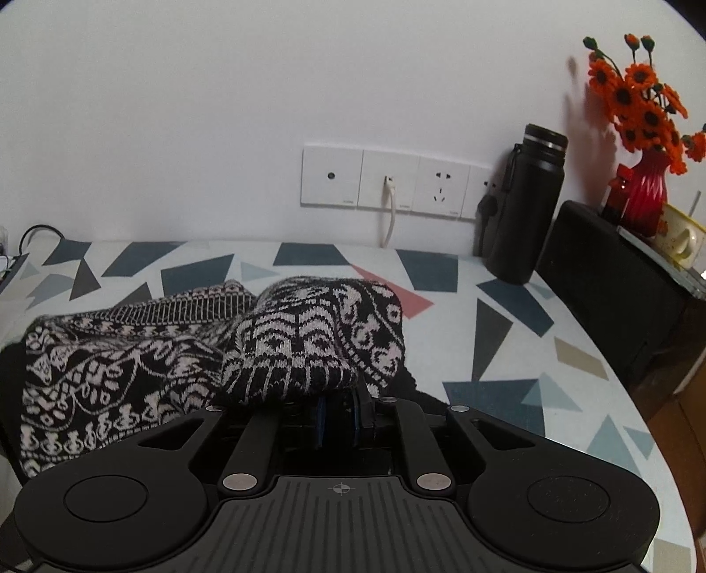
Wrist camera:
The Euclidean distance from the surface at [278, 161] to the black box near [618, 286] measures 20.9 inches.
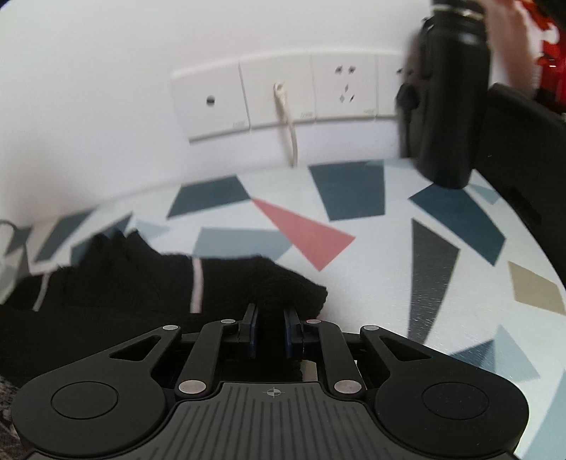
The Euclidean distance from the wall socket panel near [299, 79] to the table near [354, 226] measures 7.6 inches.
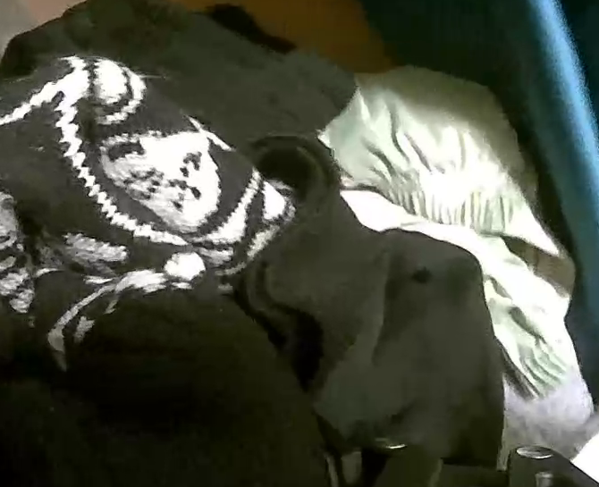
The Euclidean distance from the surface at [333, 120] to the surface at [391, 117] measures 0.9 inches.
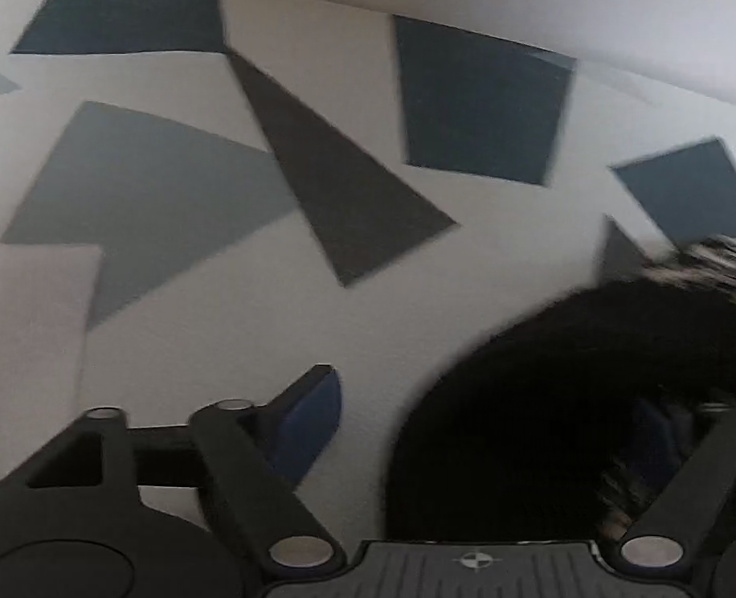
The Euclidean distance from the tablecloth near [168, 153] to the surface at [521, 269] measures 5.4 inches.
